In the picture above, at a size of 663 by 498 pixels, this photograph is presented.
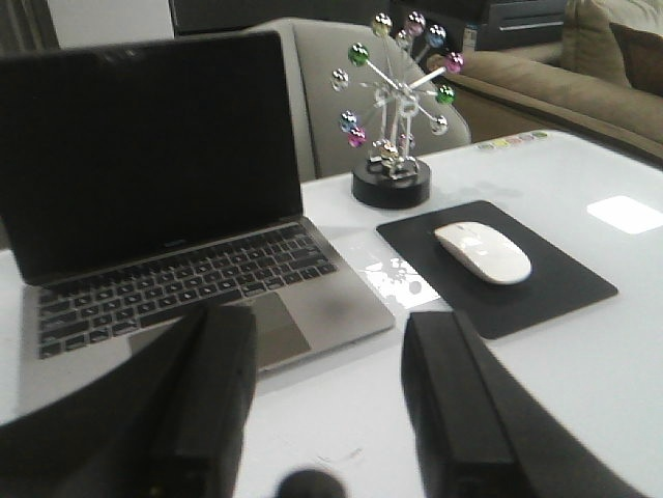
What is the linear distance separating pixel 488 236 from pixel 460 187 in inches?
6.37

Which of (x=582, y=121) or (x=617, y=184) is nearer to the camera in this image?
(x=617, y=184)

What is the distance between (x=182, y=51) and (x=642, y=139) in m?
1.040

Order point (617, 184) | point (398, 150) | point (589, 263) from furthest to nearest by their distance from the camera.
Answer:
point (617, 184) > point (398, 150) > point (589, 263)

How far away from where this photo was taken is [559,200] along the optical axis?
662 millimetres

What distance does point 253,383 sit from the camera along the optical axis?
0.366 feet

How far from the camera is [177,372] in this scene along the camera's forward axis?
89mm

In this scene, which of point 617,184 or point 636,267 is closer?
point 636,267

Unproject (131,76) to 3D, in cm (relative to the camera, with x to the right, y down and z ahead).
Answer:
(-19.0, -14.1, 48.4)

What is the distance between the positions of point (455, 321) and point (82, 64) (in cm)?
46.7

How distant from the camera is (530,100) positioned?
1.358 m

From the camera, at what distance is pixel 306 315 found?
1.510ft

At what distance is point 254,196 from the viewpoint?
57.8 centimetres

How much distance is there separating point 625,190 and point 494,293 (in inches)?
12.45

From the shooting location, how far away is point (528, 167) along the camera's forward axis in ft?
2.447

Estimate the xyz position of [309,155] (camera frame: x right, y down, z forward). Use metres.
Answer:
(-0.041, -0.125, 0.902)

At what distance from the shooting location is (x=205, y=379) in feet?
0.295

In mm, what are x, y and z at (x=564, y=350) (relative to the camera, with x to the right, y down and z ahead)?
(198, 106, 437)

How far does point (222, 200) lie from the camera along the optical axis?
563 mm

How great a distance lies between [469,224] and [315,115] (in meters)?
0.416

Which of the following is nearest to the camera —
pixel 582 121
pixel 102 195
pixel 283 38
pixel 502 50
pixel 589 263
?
pixel 102 195

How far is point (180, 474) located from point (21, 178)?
484 mm

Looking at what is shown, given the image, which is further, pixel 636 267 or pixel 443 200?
pixel 443 200
